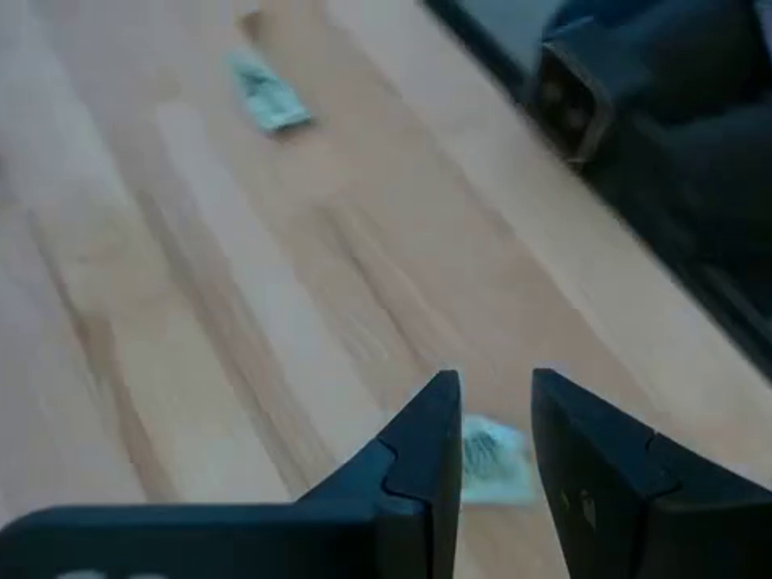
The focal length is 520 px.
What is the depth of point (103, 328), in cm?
22.7
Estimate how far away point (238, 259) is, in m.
0.238
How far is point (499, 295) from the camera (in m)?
0.229
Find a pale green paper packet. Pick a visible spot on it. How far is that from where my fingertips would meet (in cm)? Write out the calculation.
Where the fingertips would meet: at (491, 386), depth ≈ 11.0 cm
Pale green paper packet: at (272, 103), depth ≈ 26.2 cm
Ahead = object depth − fingertip depth = 26.2 − 11.0 = 15.2 cm
Right of the fingertips ≈ -9.7 cm
Down from the fingertips ≈ -11.6 cm
Distance = √(ahead² + right² + down²) = √(15.2² + (-9.7)² + (-11.6)²) = 21.4 cm
